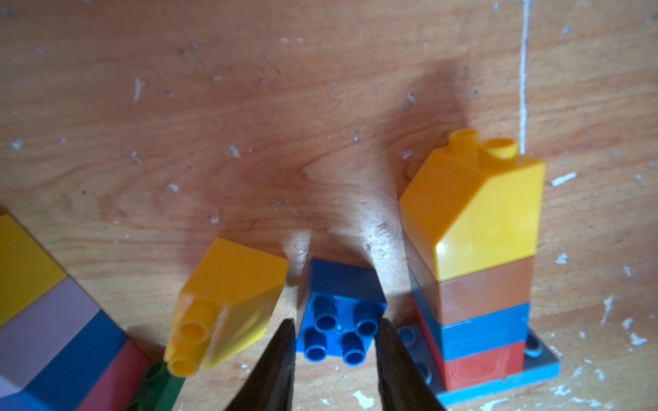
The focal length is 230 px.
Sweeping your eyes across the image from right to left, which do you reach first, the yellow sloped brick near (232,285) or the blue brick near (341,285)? The blue brick
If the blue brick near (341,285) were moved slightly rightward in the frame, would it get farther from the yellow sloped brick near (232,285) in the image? Yes
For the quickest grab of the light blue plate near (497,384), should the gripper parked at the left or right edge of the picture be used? Right
